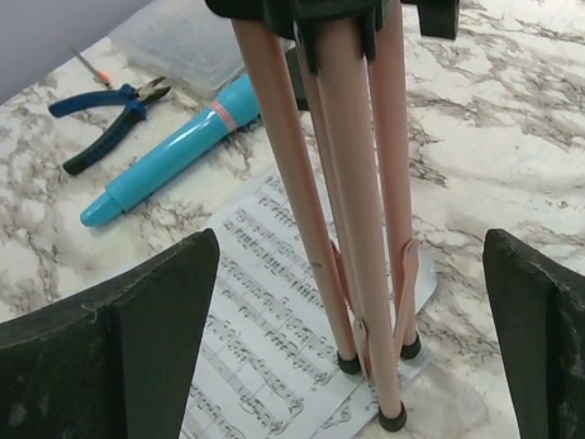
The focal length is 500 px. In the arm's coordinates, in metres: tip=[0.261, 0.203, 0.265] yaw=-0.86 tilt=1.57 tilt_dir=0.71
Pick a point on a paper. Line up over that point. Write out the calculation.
Paper: at (269, 385)
Spot straight below the gripper: (407, 438)
Gap right in the picture ≈ -0.101 m
Gap up in the picture ≈ 0.039 m
Picture right, in the arm's axes = (cos(yaw), sin(yaw)) = (cos(-0.86), sin(-0.86)) = (0.652, -0.758)
Picture up, in the arm's axes = (-sin(yaw), cos(yaw)) = (0.758, 0.652)
Move = gap right × picture right + gap up × picture up = -0.101 × (0.652, -0.758) + 0.039 × (0.758, 0.652) = (-0.036, 0.102) m
Goal = tip + move = (0.261, 0.203) + (-0.036, 0.102) = (0.225, 0.305) m
Length of the move = √((-0.036)² + 0.102²) = 0.108 m
Already lined up (within 0.02 m)? 0.108 ≥ 0.02, so no
